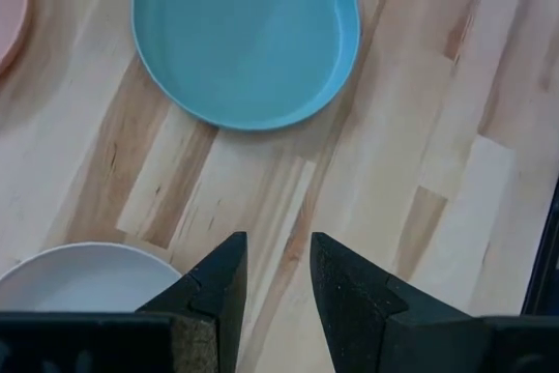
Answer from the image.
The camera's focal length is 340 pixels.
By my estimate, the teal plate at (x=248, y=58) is 28.8 cm from the camera.
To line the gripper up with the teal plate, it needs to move 1.4 cm to the left.
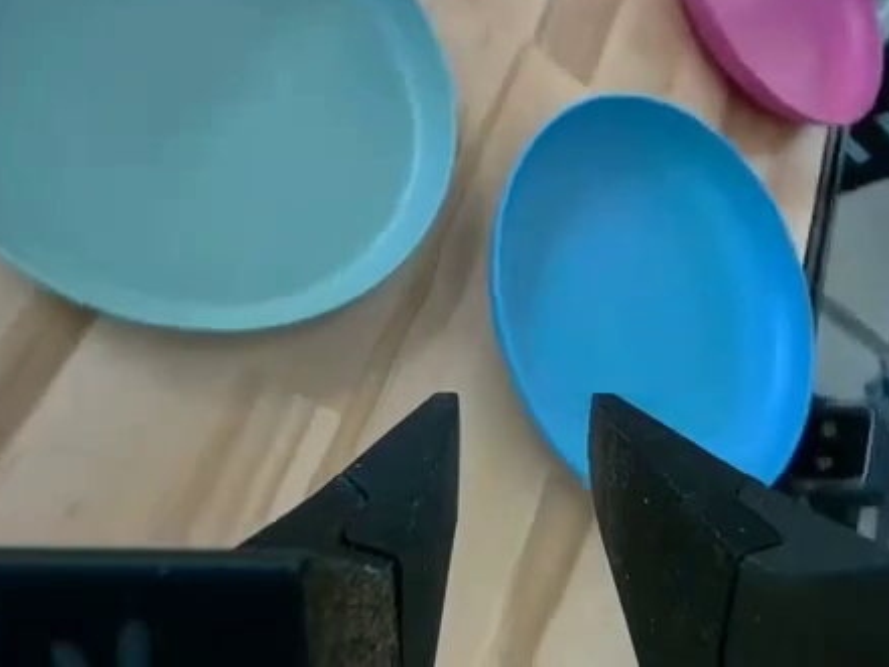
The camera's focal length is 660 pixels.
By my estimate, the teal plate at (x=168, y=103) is 23.3 cm from the camera.
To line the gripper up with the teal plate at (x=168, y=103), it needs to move 12.0 cm to the left.
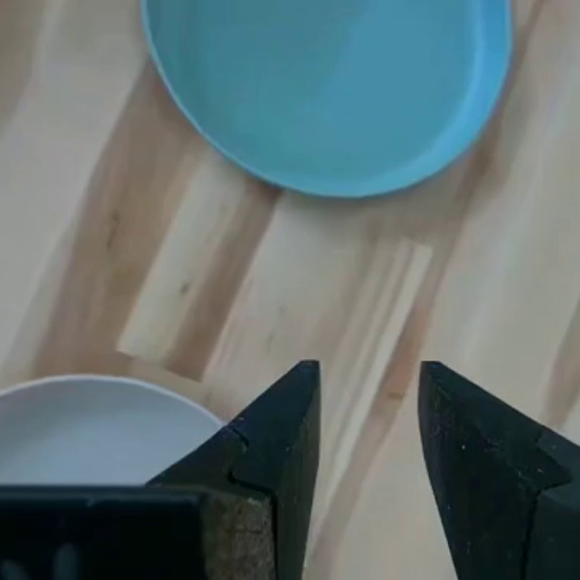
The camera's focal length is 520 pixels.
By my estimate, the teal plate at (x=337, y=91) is 27.6 cm from the camera.
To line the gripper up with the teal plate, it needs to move 0.6 cm to the left.
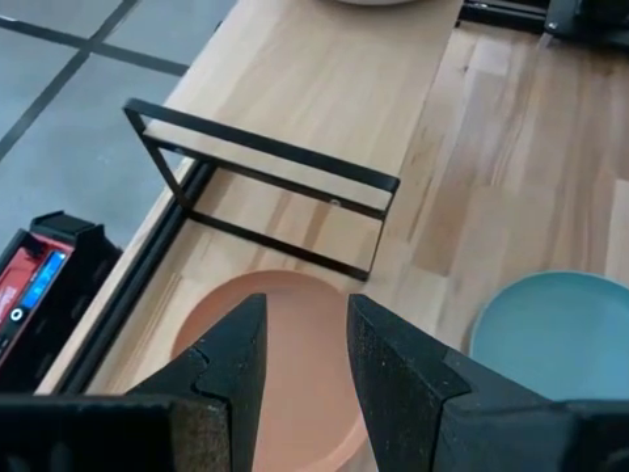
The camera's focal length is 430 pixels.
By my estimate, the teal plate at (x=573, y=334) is 37.4 cm from the camera.
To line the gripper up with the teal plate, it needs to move 25.6 cm to the right.
